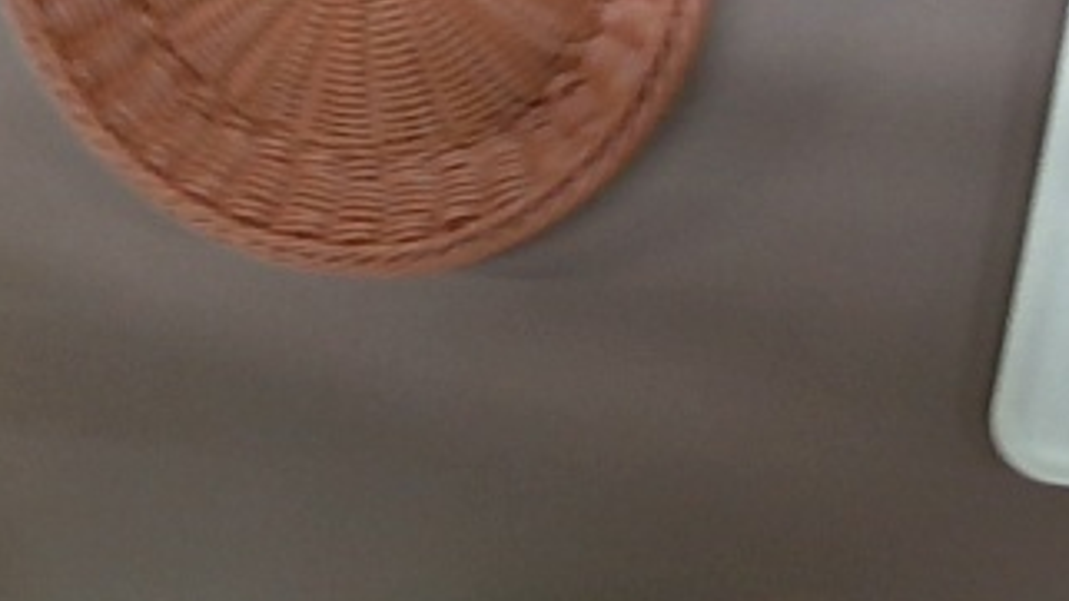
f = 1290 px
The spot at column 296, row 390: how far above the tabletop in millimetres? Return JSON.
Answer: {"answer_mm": 0}
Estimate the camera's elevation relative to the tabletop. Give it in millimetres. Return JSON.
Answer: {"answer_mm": 543}
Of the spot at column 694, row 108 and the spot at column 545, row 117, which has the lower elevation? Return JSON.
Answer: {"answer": "spot at column 694, row 108"}
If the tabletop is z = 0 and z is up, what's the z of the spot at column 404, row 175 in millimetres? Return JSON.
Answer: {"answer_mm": 23}
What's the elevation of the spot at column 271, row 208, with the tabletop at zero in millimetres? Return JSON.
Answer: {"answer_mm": 40}
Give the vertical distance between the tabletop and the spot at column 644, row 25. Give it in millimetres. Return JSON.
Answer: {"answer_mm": 42}
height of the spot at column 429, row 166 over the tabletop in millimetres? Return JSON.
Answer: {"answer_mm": 22}
